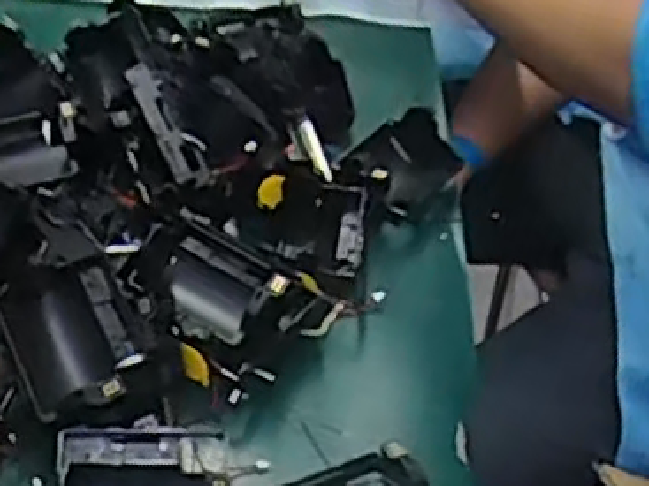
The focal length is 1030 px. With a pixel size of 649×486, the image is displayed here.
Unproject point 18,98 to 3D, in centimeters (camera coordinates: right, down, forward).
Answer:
(-17.4, -8.3, 57.5)

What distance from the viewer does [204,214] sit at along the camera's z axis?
537 millimetres

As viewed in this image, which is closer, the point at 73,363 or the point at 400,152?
the point at 73,363

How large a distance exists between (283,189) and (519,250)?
0.465 meters

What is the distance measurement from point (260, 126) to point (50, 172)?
0.117 meters

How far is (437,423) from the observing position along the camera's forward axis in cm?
49.5

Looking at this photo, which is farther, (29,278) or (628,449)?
(628,449)

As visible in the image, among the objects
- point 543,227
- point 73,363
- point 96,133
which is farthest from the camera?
point 543,227

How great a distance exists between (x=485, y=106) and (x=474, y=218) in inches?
4.93

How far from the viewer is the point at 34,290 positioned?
46.9cm

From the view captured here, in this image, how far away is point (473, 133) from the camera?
42.14 inches

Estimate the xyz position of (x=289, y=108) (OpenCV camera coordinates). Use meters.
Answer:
(-0.022, -0.083, 0.639)

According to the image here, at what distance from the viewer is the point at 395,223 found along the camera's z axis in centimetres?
60.7

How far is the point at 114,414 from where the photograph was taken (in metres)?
0.436

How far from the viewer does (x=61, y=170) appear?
0.538 meters

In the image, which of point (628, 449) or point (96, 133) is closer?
point (96, 133)

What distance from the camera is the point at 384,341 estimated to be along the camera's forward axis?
0.540 metres

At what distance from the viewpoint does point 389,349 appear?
535 mm

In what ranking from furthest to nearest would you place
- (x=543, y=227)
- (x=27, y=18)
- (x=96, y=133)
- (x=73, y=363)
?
1. (x=543, y=227)
2. (x=27, y=18)
3. (x=96, y=133)
4. (x=73, y=363)

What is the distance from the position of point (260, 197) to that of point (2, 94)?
159 mm

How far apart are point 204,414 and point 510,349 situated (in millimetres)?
359

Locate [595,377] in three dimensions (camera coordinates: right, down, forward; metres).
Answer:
(0.189, 0.095, 0.751)

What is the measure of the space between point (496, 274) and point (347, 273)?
543 millimetres
